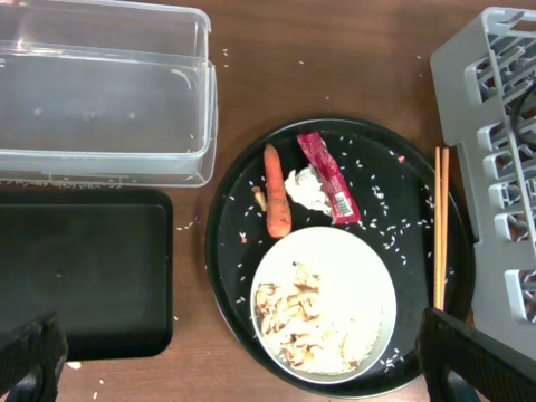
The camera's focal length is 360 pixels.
**Question:** What is the Euclidean distance from the gripper fingertips to the carrot located at column 279, row 210? Measure in centimetres.
**Answer:** 36.4

